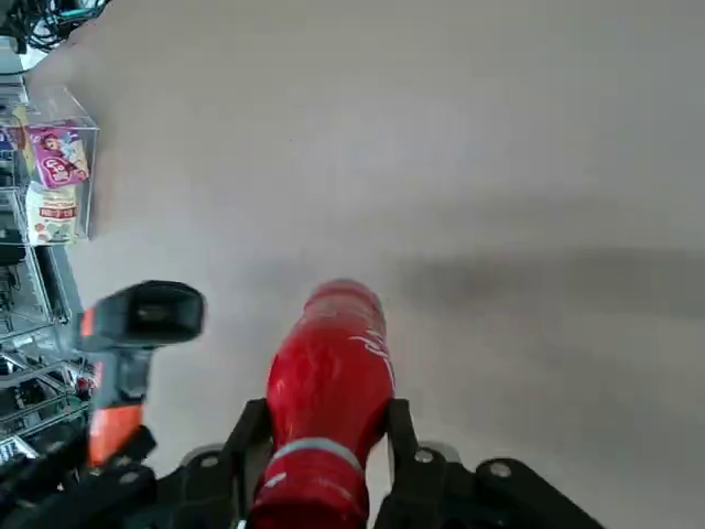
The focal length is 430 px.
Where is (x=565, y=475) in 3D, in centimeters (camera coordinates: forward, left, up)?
(44.2, -22.1, -21.9)

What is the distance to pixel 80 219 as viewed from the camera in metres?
1.011

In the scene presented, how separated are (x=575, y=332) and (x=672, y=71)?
22.8 centimetres

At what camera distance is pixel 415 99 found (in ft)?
1.471

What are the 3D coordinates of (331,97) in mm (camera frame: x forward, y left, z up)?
(511, 27, 203)

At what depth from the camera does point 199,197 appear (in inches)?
28.01

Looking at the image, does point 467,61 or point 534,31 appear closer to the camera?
point 534,31

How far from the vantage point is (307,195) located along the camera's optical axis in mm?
565

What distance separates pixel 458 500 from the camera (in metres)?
0.098

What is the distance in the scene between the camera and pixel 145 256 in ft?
2.874

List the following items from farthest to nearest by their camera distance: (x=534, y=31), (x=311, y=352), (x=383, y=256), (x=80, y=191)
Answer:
(x=80, y=191) > (x=383, y=256) > (x=534, y=31) > (x=311, y=352)

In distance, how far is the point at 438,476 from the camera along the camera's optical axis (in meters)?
0.099

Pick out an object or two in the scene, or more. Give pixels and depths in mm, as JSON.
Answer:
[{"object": "bottle", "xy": [332, 381], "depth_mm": 144}]

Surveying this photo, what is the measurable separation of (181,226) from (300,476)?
29.05 inches

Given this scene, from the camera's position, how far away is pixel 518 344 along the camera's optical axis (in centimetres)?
44.2

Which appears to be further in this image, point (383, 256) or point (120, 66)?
point (120, 66)

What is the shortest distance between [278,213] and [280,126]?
118mm

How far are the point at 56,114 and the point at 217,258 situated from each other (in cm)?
60.2
